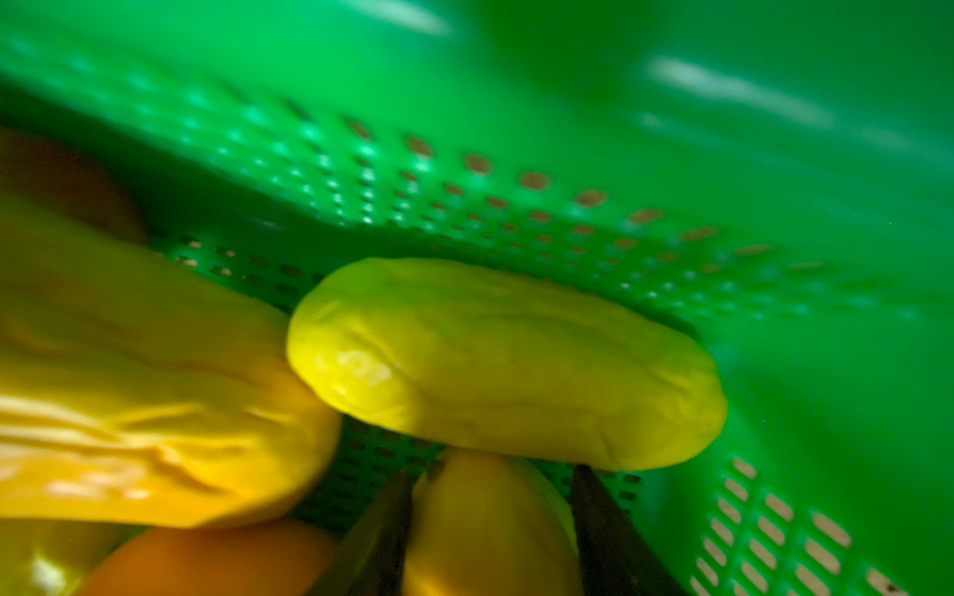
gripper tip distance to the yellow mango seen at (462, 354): 4.1 centimeters
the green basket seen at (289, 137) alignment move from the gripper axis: 3.7 centimeters left, 8.5 centimeters up
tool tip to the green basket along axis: 0.6 centimeters
